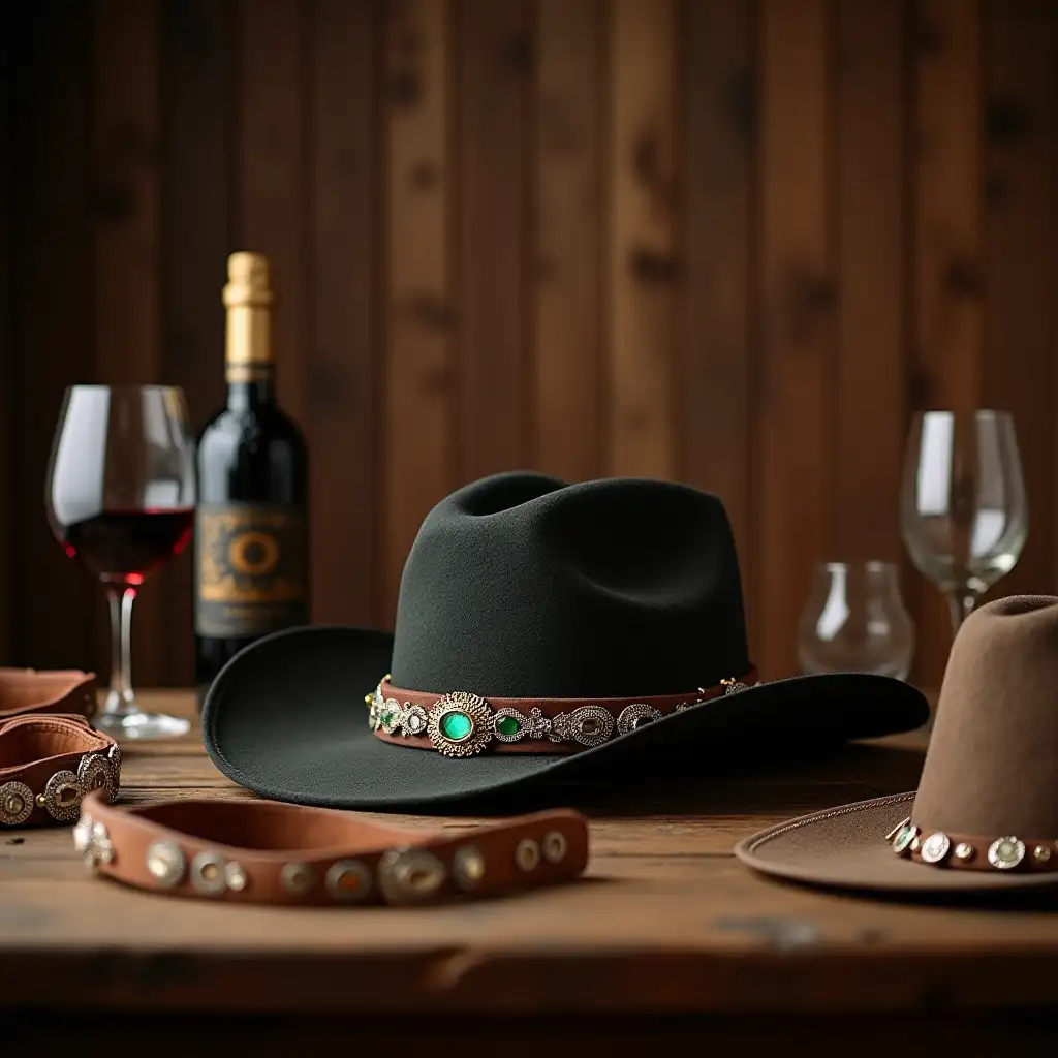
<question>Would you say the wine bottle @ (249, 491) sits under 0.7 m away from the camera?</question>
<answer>No</answer>
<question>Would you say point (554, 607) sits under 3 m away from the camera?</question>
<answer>Yes</answer>
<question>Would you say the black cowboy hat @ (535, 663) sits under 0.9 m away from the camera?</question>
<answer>No</answer>
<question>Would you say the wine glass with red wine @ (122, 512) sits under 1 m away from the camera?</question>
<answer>No</answer>
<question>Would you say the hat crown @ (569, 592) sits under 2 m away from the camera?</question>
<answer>Yes</answer>
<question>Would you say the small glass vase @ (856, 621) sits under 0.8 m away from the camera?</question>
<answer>No</answer>
